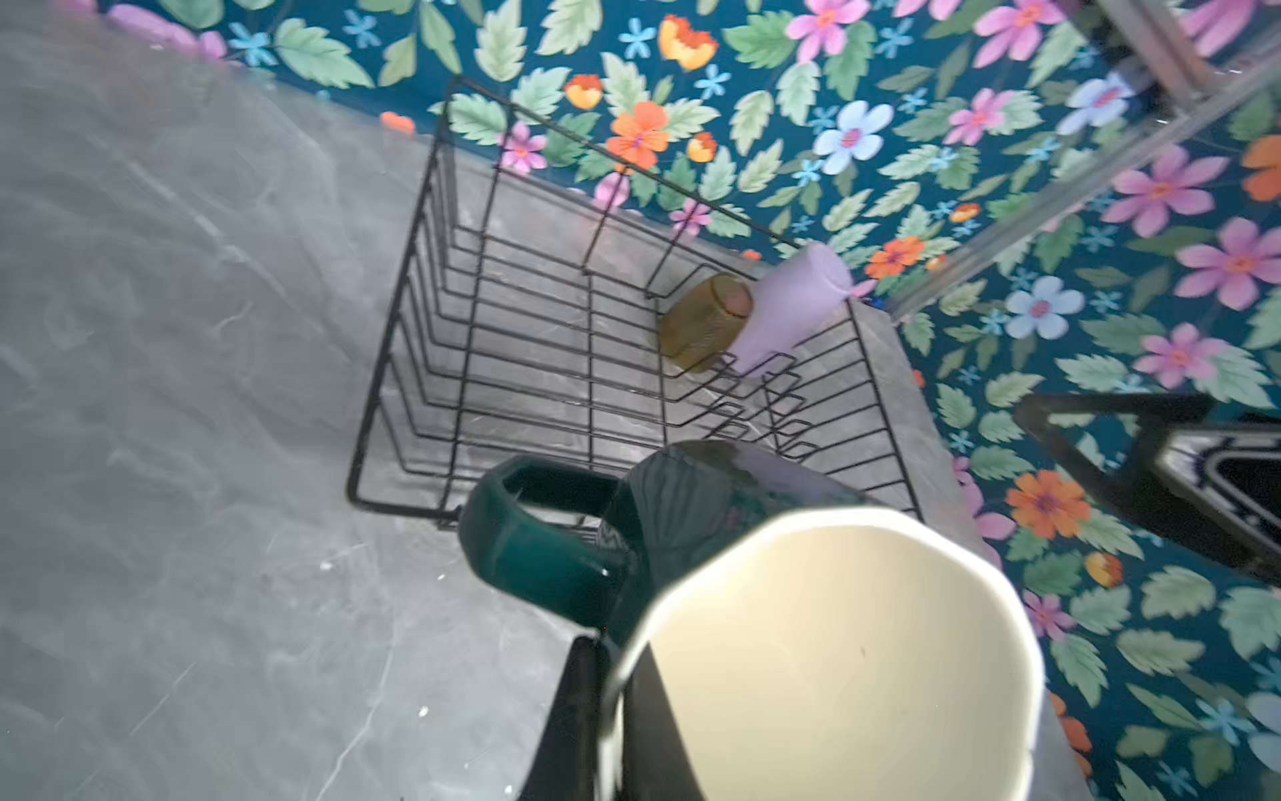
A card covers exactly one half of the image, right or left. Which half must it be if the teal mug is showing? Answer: Left.
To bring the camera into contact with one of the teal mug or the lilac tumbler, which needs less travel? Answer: The teal mug.
